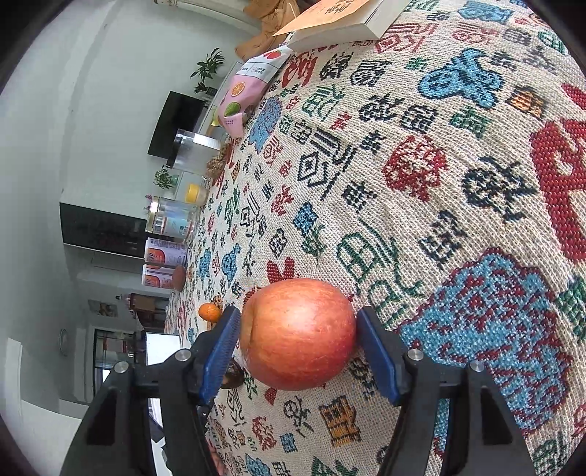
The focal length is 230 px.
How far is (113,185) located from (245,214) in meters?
3.29

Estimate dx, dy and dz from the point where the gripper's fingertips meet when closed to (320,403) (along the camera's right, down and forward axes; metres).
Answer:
(0.016, 0.070, 0.003)

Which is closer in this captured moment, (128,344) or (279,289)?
(279,289)

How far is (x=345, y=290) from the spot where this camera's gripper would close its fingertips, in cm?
3.3

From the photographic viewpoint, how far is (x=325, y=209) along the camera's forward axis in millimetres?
159

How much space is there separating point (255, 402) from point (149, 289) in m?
4.75

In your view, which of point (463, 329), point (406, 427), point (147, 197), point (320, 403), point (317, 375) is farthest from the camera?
point (147, 197)

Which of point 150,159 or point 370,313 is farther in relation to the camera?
point 150,159

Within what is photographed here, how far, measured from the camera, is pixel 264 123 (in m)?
0.29

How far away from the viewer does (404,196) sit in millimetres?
112

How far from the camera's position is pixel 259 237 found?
0.742 ft

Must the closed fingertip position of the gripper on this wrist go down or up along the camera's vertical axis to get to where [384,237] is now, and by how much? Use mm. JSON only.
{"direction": "up", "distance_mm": 45}

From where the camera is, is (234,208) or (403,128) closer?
(403,128)

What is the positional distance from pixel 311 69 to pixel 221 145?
0.26 meters

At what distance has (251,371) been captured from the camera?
4.12 inches

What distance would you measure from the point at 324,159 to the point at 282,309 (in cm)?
12.5

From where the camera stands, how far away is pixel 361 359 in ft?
0.38

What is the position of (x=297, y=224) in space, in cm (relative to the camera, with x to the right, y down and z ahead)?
(0.1, -2.3, 18.5)

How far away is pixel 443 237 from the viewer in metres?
0.09

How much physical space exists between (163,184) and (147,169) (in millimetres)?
324

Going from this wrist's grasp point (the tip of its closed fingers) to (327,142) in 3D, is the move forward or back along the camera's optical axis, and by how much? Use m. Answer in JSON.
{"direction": "forward", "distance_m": 0.040}

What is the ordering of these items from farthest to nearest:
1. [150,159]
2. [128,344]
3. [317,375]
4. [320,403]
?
[128,344] → [150,159] → [320,403] → [317,375]

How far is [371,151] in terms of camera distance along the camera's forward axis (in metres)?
0.13

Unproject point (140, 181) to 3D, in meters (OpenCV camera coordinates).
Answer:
(-2.114, -0.966, 2.417)

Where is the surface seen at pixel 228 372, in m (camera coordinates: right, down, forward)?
(-0.073, 0.130, 0.211)

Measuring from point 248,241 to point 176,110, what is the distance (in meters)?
2.77

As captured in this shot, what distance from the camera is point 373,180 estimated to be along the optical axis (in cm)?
12.9
